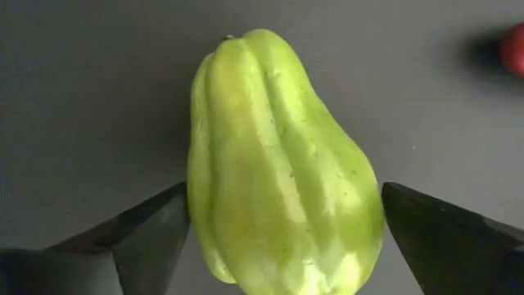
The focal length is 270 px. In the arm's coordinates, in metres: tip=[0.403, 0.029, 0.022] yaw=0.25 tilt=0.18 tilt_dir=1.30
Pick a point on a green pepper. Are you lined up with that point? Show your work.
Green pepper: pixel (274, 156)
Where the gripper would land: (289, 194)
Gap right in the picture: about -0.009 m
Gap up in the picture: about 0.021 m
Picture right, in the arm's axes = (cos(yaw), sin(yaw)) = (cos(0.25), sin(0.25)) = (0.969, 0.247)
Picture up, in the arm's axes = (-sin(yaw), cos(yaw)) = (-0.247, 0.969)
Move = gap right * picture right + gap up * picture up = -0.009 * (0.969, 0.247) + 0.021 * (-0.247, 0.969) = (-0.014, 0.018) m
Goal = tip + move = (0.403, 0.029) + (-0.014, 0.018) = (0.389, 0.047) m
Length of the move = sqrt((-0.014)^2 + 0.018^2) = 0.023 m
Lined up (within 0.02 m)? 0.023 >= 0.02, so no
